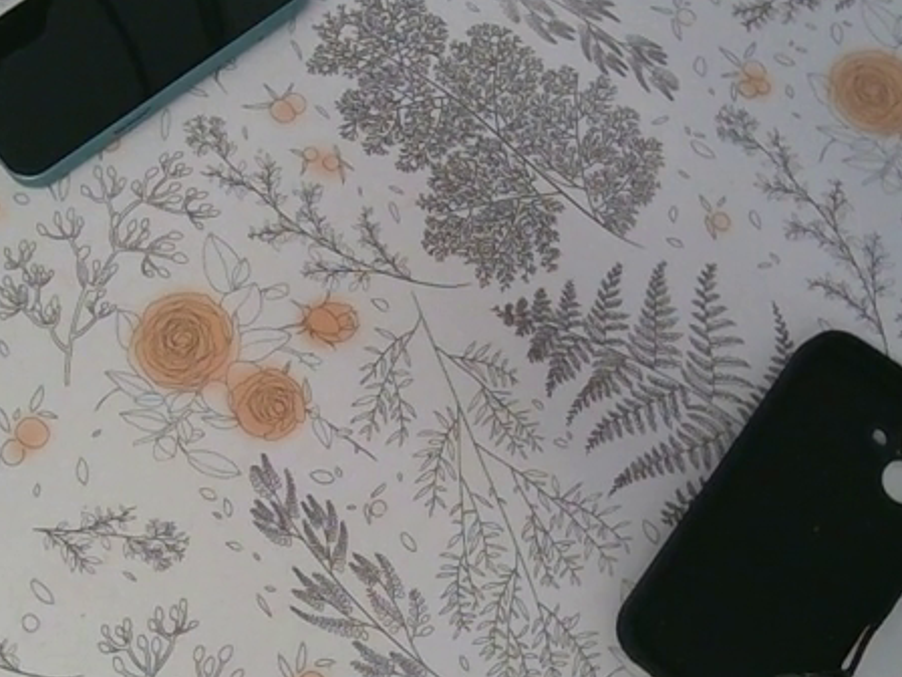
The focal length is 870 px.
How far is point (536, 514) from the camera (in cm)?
31.9
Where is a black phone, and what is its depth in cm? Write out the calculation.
Location: (786, 563)
Edge pixels: (710, 479), (893, 604)
Size in the image = sqrt((893 - 710)**2 + (604 - 479)**2) = 222 px
Physical size ~ 7.9 cm
Distance from the camera = focal length * physical size / size in the image = 870 * 7.9 / 222 = 31.0 cm
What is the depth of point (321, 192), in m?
0.34
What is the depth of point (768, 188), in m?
0.35
